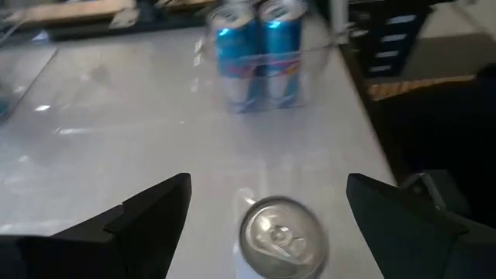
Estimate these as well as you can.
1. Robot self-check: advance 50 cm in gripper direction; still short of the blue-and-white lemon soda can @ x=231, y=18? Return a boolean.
false
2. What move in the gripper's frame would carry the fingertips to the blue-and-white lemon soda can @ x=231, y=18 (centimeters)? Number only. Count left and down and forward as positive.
+3.2, -9.0, +21.7
